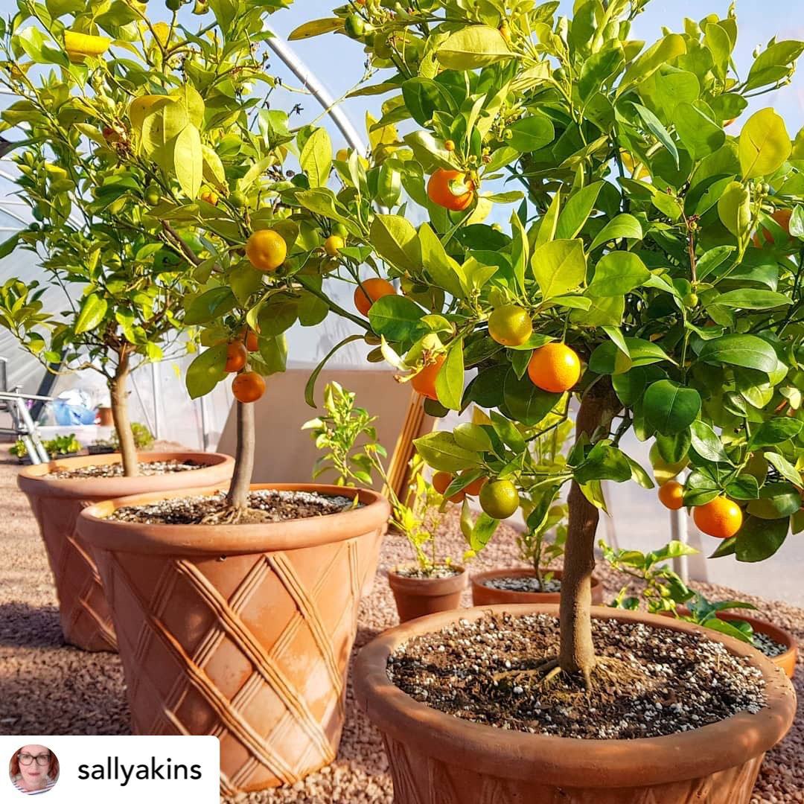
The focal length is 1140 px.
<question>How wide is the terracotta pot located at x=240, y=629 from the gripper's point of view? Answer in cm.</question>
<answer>44.0 cm.</answer>
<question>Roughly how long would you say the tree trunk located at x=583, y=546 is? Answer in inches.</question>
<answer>12.4 in.</answer>
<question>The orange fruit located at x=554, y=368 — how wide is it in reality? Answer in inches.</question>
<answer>1.6 in.</answer>
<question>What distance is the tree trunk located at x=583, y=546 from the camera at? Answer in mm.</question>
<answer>1236 mm.</answer>
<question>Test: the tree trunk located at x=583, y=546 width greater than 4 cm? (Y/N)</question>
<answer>N.</answer>
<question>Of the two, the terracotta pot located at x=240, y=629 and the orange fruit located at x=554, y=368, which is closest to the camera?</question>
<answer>The orange fruit.</answer>
